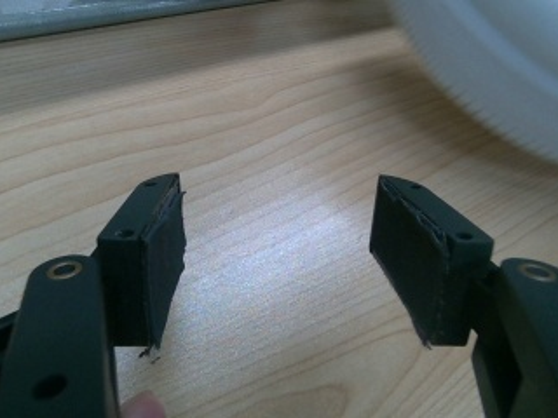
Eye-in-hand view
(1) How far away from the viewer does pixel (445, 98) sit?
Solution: The depth is 22.7 centimetres.
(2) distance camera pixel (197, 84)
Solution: Maybe 18.2 centimetres.
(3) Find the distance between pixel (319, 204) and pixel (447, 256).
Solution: Just about 8.8 centimetres.
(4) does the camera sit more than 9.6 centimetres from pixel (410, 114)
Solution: yes
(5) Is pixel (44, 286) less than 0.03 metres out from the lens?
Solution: no
